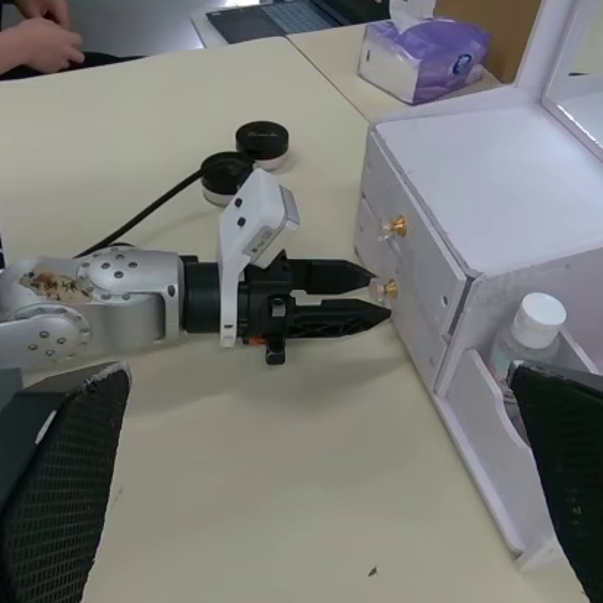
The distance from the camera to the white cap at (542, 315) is eleven inches.
